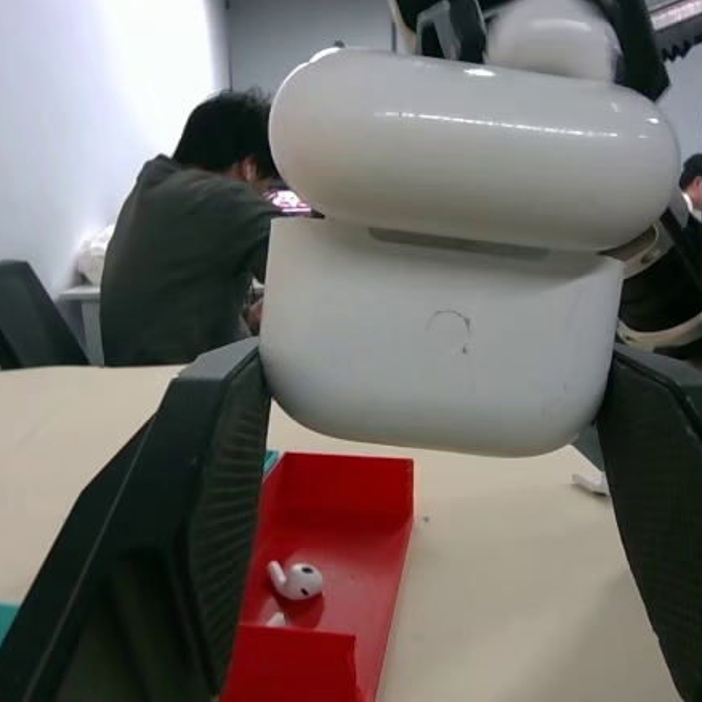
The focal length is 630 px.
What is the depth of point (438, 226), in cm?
8.1
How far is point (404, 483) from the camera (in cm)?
36.1
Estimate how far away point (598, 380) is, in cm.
8.9
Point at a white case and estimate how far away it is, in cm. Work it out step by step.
Location: (468, 258)
Opposite edges: (440, 449), (483, 67)
Size in the image = √((483 - 440)² + (449 - 67)²) = 384 px
True size ≈ 5.2 cm
Distance = focal length · true size / size in the image = 630 · 5.2 / 384 = 8.5 cm
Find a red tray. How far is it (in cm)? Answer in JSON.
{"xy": [337, 566], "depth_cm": 32.0}
